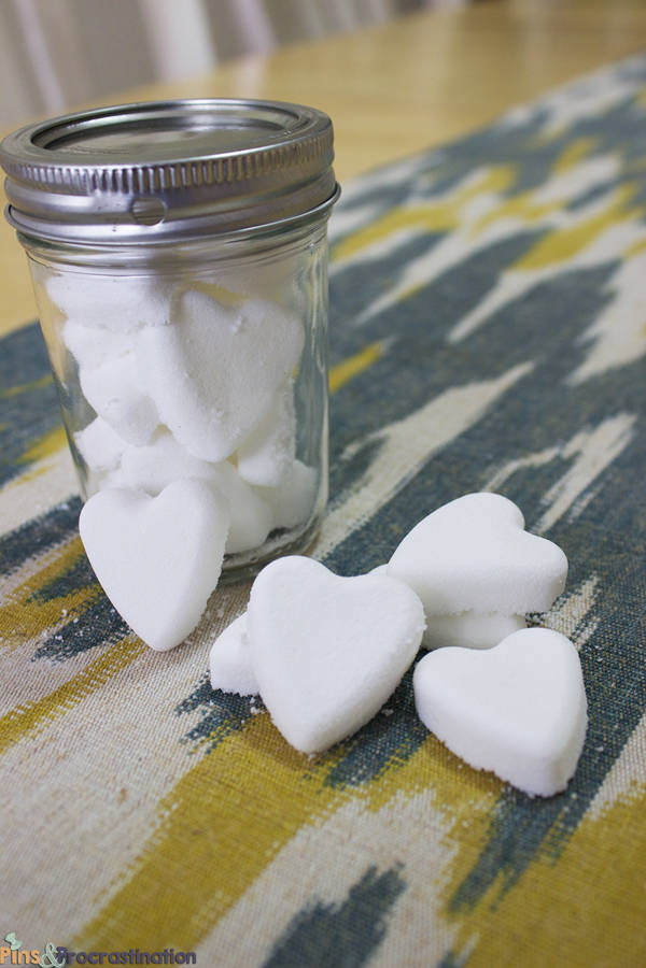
- Guess how far the white heart-shaped tablet at (328, 646) is from the lens. Use meters. Leave out the unit.
= 0.304
- Is the spot at (138, 185) nearer to the point the photo was taken from than the spot at (151, 123)?
= Yes.
- How far is the spot at (339, 557) from me, looking through this camera in meters? Leave out the unit.
= 0.371
- how far away is the spot at (263, 413) from the camera in this shot
Use meters. Leave out the unit.
= 0.340
- In three-dimensional space, how far apart are the white heart-shaped tablet at (328, 646) and the spot at (339, 557) in meters? Leave out the unit.
= 0.069
- Could you work out the distance between the spot at (151, 123) and the spot at (263, 413) in meters? Leave out the unit.
= 0.083
